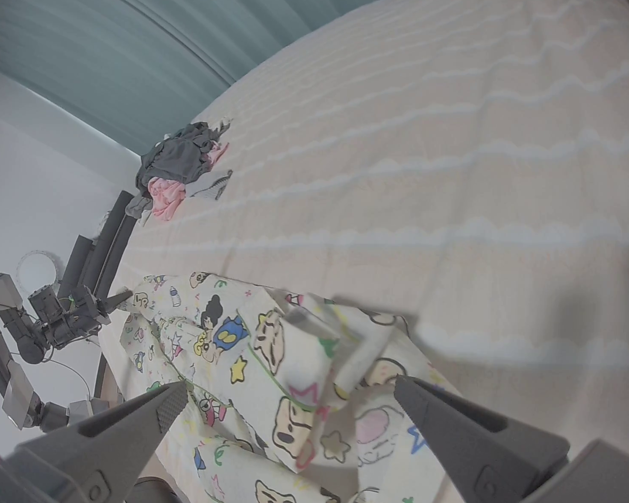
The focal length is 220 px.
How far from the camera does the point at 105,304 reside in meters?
0.330

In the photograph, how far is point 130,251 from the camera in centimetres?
77.5

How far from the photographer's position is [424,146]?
0.656 feet

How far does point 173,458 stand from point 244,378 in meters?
0.263

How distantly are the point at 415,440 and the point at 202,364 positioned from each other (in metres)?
0.241

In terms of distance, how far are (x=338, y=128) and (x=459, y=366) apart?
29.9 cm

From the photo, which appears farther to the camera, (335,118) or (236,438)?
(335,118)

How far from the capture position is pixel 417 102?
0.228 m

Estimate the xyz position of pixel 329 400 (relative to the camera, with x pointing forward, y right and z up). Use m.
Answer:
(0.106, 0.010, -0.081)

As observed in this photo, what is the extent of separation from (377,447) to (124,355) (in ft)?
2.057

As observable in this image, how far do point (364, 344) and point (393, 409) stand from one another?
0.187ft

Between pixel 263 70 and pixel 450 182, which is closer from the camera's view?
pixel 450 182

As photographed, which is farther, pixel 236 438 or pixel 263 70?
pixel 263 70

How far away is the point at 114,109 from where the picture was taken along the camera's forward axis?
52.58 inches

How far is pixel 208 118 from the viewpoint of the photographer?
927mm

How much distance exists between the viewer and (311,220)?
240 mm

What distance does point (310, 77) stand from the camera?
44.4 centimetres

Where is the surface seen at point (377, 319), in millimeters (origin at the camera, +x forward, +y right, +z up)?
(128, 39, -40)

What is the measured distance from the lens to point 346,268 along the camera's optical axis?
0.633 feet

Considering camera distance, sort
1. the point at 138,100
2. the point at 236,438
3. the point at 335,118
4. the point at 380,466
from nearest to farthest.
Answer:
the point at 380,466
the point at 236,438
the point at 335,118
the point at 138,100

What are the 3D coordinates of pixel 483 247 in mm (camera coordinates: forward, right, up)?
(136, 118, 5)

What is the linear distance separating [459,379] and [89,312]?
564 millimetres

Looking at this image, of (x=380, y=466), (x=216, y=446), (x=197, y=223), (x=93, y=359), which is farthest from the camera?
(x=93, y=359)
